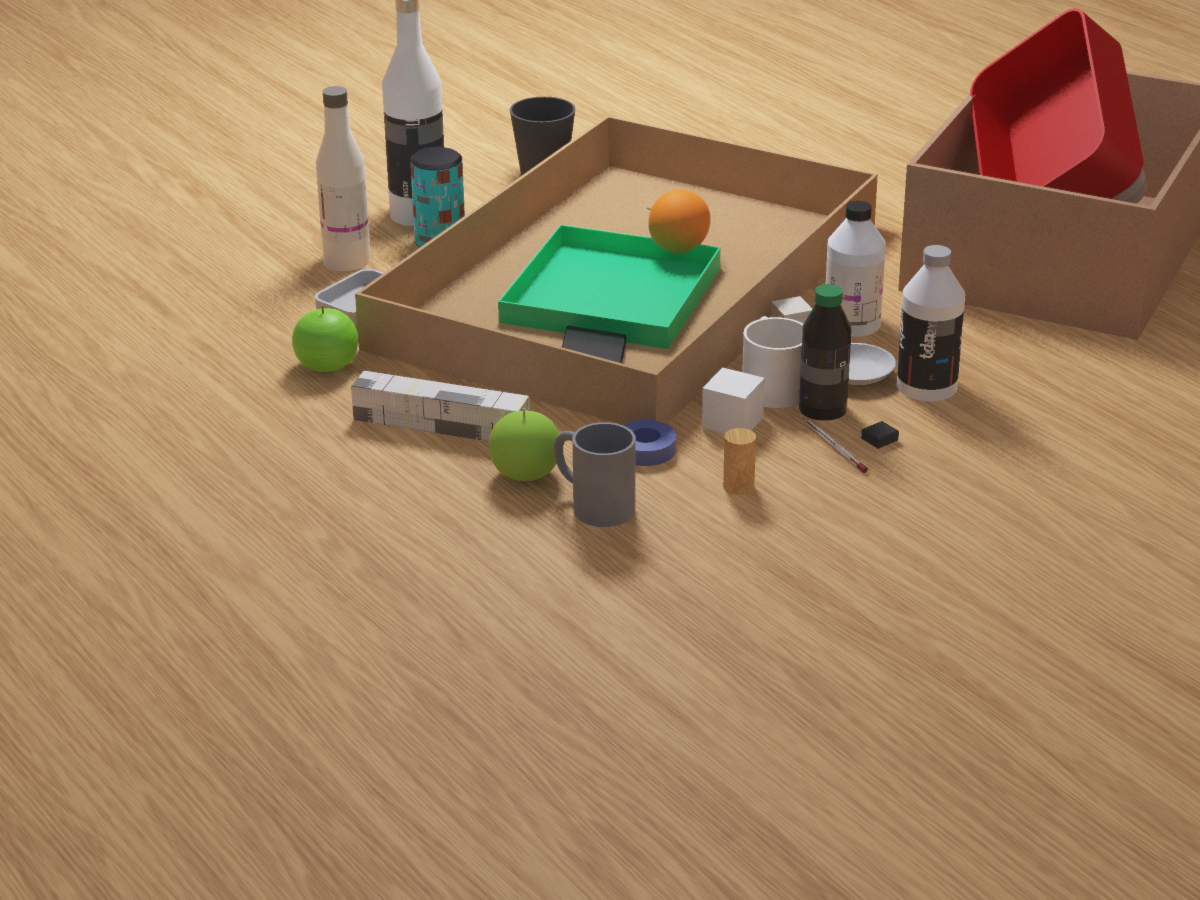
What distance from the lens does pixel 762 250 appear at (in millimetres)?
2908

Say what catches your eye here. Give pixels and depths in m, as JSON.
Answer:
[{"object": "cube", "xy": [732, 401], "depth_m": 2.500}, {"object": "mug", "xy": [601, 472], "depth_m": 2.332}]

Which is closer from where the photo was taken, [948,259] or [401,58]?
[948,259]

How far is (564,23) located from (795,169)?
76.2 centimetres

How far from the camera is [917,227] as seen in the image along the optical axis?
2.762 meters

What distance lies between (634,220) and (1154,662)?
1.080 meters

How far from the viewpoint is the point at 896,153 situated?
10.401 ft

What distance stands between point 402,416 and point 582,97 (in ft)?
3.175

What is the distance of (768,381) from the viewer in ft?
8.392

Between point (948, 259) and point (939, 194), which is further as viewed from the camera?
point (939, 194)

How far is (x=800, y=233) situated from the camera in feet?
9.676

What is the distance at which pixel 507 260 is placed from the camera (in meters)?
2.889

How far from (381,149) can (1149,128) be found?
1049 mm

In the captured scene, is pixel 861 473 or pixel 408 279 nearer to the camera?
pixel 861 473

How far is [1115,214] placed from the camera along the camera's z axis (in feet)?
8.660

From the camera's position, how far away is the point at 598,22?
142.18 inches

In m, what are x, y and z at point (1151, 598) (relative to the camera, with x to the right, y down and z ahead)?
(0.545, 0.147, 2.250)

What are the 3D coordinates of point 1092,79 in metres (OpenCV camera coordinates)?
(0.617, -0.464, 2.853)
